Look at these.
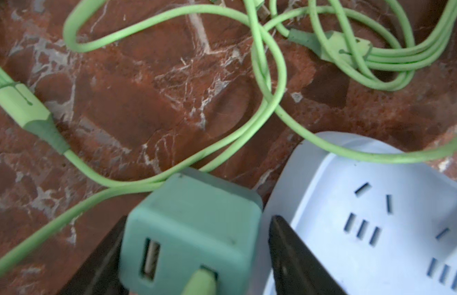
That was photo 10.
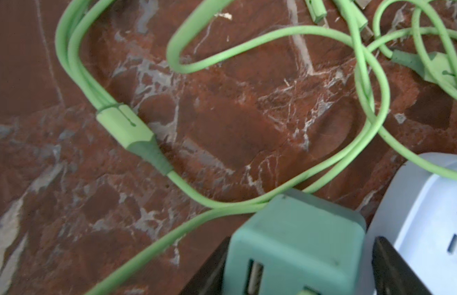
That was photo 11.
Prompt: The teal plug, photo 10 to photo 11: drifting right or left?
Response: right

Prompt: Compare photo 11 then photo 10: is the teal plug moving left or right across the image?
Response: left

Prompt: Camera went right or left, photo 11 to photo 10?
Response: right

